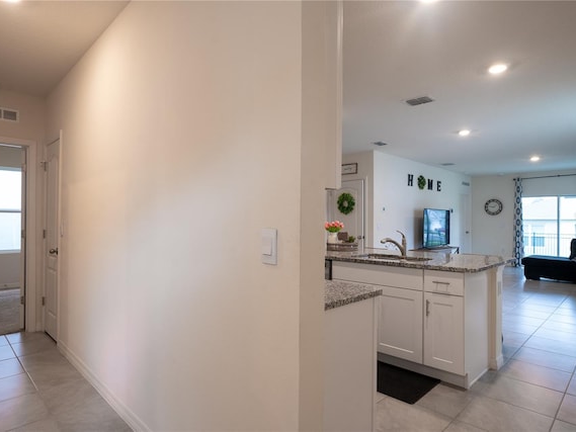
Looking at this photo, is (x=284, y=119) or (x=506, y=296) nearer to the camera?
(x=284, y=119)

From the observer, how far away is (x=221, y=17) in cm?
138

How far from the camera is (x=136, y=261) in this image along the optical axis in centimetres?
197

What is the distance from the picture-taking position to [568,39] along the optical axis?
245cm

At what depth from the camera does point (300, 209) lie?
1.04 meters

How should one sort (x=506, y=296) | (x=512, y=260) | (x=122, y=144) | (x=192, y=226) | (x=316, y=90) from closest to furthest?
1. (x=316, y=90)
2. (x=192, y=226)
3. (x=122, y=144)
4. (x=512, y=260)
5. (x=506, y=296)

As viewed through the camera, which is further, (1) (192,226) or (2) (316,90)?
(1) (192,226)

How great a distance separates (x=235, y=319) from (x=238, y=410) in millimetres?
330

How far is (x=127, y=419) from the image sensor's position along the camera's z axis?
201 cm

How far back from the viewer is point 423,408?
2.26 metres

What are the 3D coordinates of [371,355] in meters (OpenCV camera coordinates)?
(0.39, 0.65, 1.58)

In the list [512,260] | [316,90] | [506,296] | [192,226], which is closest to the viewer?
[316,90]

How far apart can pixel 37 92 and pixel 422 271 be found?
4242 mm

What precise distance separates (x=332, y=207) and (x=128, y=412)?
5489 millimetres

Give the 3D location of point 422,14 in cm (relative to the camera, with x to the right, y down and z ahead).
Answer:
(86, -128, 215)

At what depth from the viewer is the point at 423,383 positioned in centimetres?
260

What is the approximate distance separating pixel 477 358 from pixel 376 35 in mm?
2579

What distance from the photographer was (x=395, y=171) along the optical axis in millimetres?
6925

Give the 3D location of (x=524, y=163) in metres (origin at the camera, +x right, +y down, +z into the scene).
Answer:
(5.33, -1.18, 7.60)

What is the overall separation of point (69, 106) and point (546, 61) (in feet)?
13.6

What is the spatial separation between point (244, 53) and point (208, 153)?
0.42m

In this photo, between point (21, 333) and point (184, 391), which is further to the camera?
point (21, 333)

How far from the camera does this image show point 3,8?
7.13 ft
